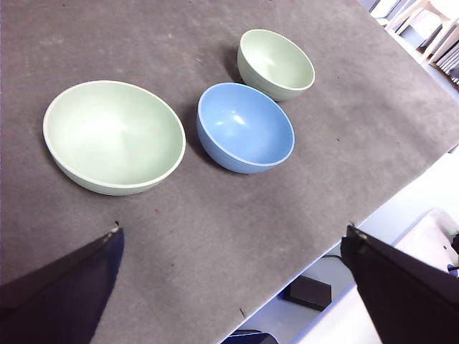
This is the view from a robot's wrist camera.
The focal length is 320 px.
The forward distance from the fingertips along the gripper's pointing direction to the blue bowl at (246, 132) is 351 mm.
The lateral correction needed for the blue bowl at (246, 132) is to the right.
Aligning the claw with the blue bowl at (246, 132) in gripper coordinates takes 17 mm to the right and 40 mm down.
